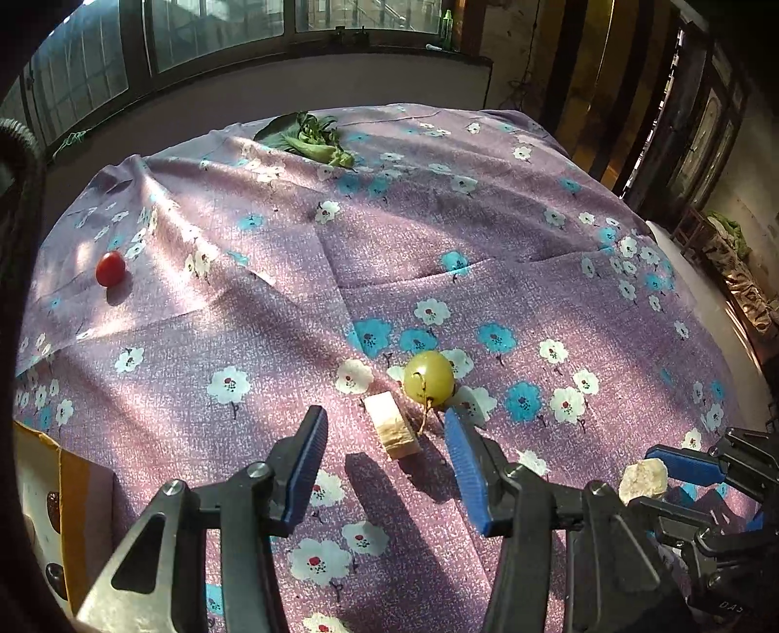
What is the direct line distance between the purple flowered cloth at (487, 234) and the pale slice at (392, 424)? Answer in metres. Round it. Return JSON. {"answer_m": 0.17}
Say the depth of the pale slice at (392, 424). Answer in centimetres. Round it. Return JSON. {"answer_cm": 11}
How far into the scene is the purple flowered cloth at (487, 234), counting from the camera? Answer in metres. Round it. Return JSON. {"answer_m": 0.22}
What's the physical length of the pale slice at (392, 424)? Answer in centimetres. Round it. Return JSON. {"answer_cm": 3}
